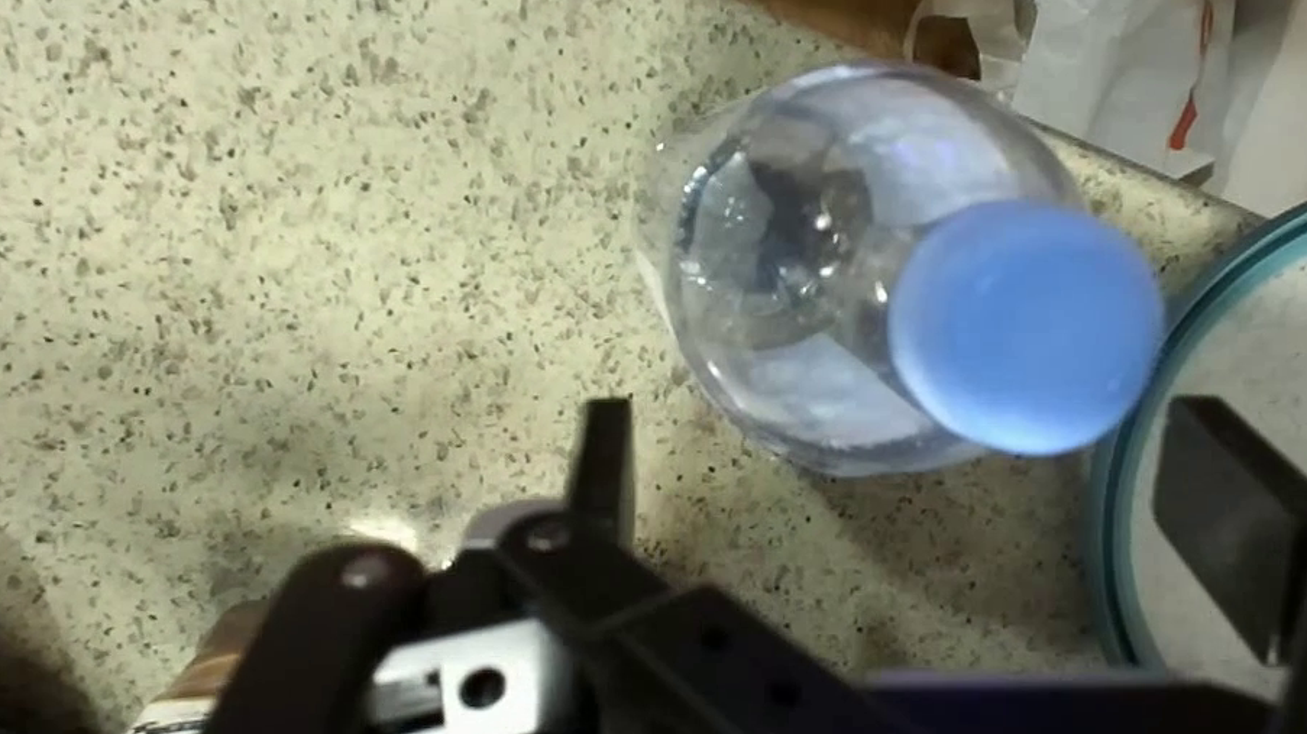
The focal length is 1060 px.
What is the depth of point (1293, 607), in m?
0.13
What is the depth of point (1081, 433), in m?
0.13
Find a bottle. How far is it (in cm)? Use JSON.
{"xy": [911, 310], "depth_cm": 13.7}
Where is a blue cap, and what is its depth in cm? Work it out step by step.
Pixel: (1026, 306)
Endpoints: (897, 283), (1151, 367)
Size in pixels = sqrt((1151 - 897)^2 + (367 - 283)^2) = 268 px
Real size: about 3.3 cm
Distance from the camera = focal length * real size / size in pixels = 1060 * 3.3 / 268 = 13.1 cm
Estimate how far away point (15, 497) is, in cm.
35.8
